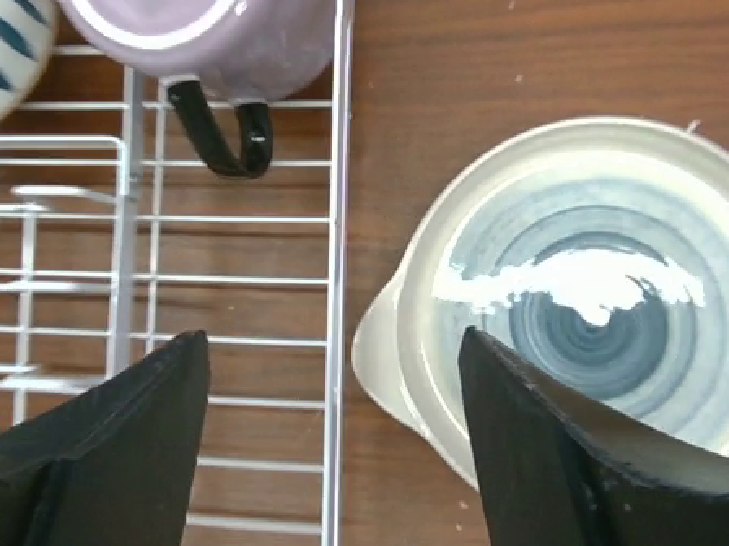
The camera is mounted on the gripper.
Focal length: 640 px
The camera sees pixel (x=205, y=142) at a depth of 23 cm.
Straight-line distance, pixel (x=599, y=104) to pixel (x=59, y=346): 30 cm.
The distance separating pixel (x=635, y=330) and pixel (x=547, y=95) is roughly 12 cm.
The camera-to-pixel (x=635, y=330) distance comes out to 30 cm.
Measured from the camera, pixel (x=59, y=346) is 33 cm away.
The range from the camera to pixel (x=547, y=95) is 32 cm.
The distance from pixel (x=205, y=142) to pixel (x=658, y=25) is 23 cm.
